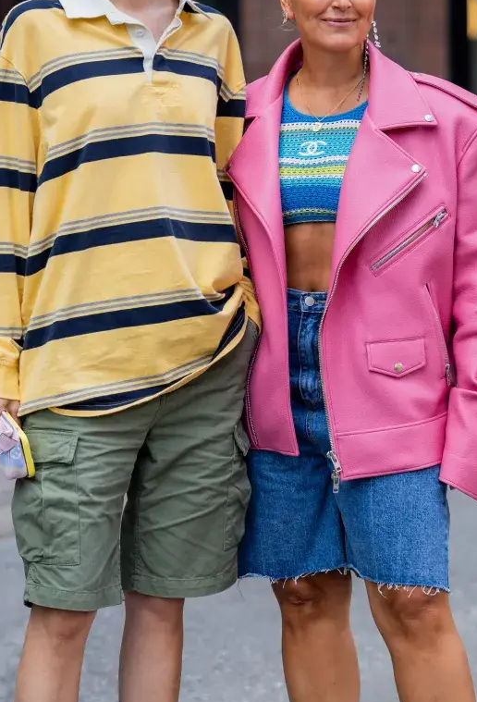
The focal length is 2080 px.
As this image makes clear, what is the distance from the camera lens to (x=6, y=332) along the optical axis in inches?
152

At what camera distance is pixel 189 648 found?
20.3ft

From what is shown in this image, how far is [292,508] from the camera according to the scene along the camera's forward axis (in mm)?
4040

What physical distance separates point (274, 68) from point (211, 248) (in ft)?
1.54

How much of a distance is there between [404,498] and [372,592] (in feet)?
0.67

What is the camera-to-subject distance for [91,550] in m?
3.82

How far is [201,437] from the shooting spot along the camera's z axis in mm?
3923

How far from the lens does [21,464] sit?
3.81 m

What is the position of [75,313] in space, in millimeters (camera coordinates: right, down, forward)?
(-299, -69, 3812)

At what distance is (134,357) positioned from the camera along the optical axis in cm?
381

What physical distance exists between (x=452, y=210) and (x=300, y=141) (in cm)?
32

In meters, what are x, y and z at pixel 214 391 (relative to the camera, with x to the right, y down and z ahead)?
(-0.05, 0.08, 3.93)

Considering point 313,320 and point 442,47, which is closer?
point 313,320

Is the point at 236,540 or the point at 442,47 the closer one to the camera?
the point at 236,540

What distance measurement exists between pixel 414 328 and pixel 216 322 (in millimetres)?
375

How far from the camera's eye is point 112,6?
3823 mm

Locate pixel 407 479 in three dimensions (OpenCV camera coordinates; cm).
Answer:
(32, 24, 391)

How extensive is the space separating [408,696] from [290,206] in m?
0.96

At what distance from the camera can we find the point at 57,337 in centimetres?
382

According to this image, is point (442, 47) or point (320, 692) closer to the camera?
point (320, 692)

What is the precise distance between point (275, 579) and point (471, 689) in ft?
1.42
